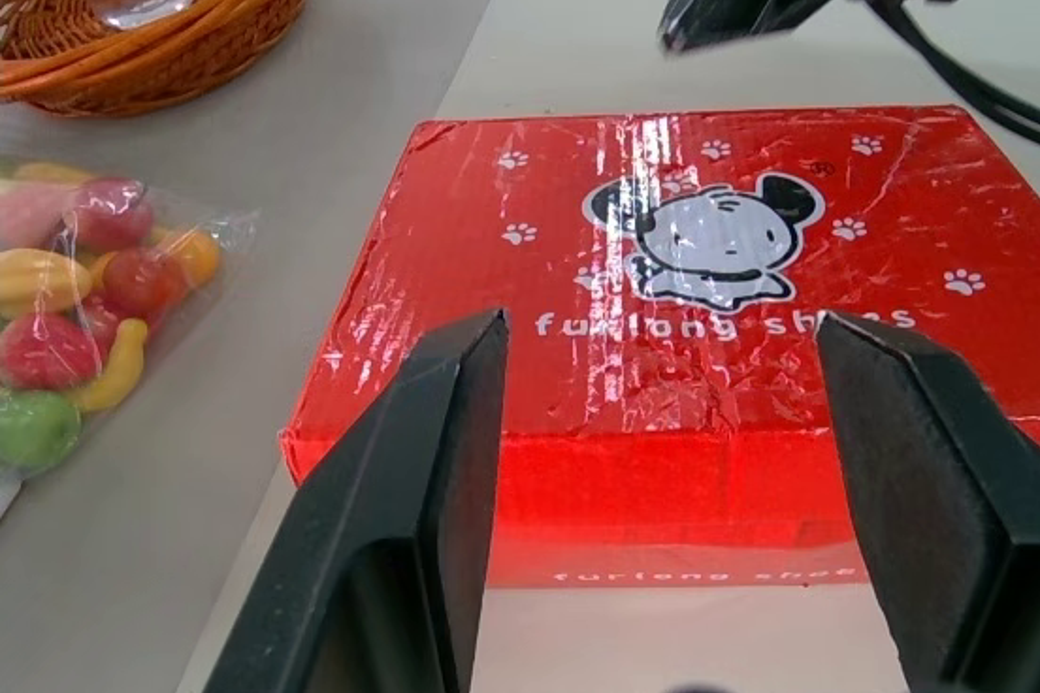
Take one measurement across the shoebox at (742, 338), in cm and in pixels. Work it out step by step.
Actual span ≈ 15.4 cm
Edges: (738, 113), (747, 581)
Span in pixels = √((747 − 738)² + (581 − 113)²) = 468 px
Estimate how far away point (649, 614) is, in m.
0.227
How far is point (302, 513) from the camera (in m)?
0.064
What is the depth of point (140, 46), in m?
0.335
